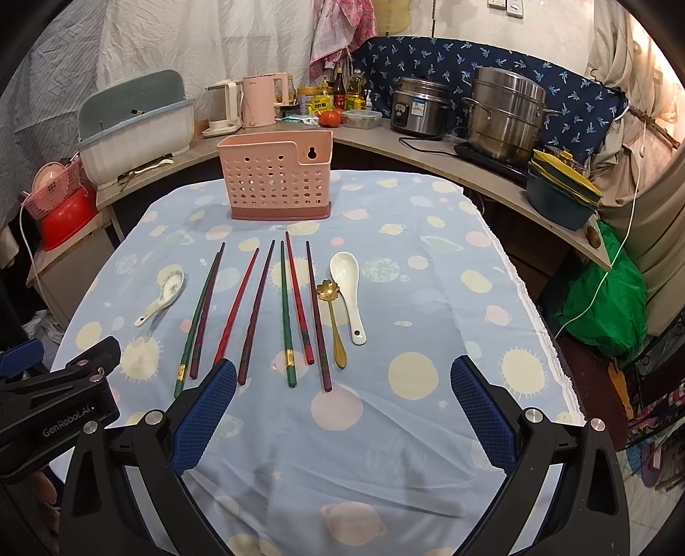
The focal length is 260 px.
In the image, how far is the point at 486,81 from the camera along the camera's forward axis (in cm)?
55.9

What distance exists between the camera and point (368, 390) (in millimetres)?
241

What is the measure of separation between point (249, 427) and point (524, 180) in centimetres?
94.1

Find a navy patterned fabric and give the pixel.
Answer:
(568, 84)

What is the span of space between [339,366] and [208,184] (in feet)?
1.818

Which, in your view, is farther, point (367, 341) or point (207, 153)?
point (207, 153)

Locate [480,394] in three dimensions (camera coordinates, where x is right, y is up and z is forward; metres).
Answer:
(0.049, -0.038, 0.081)

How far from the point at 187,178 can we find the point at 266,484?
0.793 meters

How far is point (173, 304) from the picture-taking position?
307 millimetres

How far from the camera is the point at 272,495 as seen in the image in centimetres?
16.4

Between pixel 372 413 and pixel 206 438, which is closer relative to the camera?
pixel 206 438

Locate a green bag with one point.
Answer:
(607, 299)

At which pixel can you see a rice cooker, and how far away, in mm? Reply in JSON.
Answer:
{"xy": [421, 106], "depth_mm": 841}

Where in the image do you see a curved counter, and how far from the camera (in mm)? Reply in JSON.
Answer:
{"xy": [384, 145], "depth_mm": 798}

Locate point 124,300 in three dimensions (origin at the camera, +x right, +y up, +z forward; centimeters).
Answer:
(-33.4, -2.0, 30.1)

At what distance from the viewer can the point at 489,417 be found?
2.84 inches

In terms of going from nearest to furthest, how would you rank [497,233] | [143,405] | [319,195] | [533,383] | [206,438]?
[206,438] < [143,405] < [533,383] < [319,195] < [497,233]

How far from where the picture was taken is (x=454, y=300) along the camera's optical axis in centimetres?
32.0

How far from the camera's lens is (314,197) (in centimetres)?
43.1

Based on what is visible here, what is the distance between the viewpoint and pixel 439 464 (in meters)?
0.183

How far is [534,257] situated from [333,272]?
2.295ft
